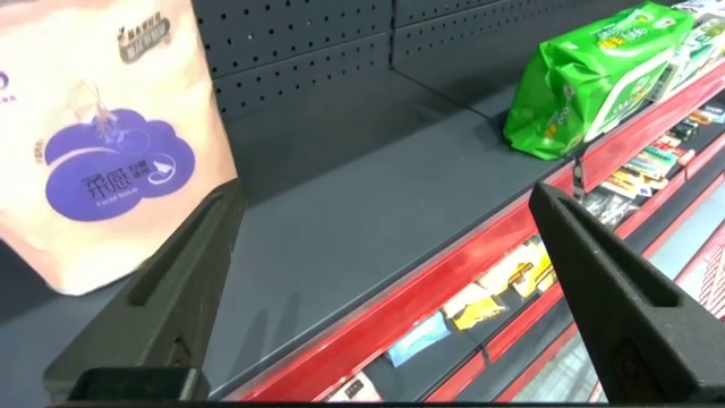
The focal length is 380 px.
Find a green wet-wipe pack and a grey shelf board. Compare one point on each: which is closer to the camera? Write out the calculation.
Green wet-wipe pack: at (595, 68), depth ≈ 32.1 cm
Grey shelf board: at (378, 169), depth ≈ 38.8 cm
Compare the depths: 32.1 < 38.8
Answer: green wet-wipe pack
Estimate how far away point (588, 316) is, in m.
0.096
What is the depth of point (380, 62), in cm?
56.4
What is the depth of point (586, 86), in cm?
32.7
